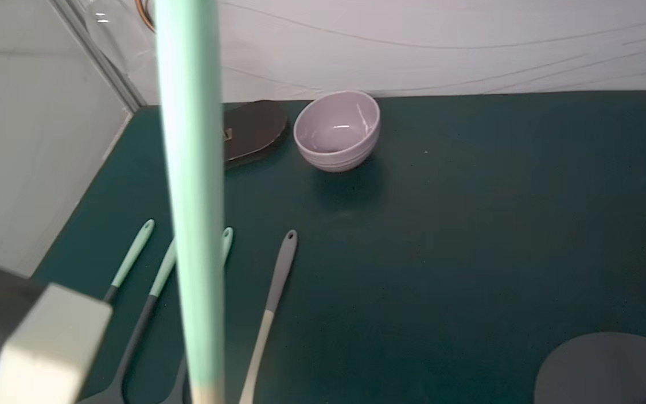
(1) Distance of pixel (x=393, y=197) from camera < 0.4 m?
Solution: No.
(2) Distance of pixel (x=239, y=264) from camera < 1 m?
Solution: Yes.
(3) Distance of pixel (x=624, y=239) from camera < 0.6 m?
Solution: Yes.
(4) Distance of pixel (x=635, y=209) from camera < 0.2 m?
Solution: No.
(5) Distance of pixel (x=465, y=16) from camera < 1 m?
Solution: Yes.
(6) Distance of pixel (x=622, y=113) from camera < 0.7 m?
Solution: Yes.
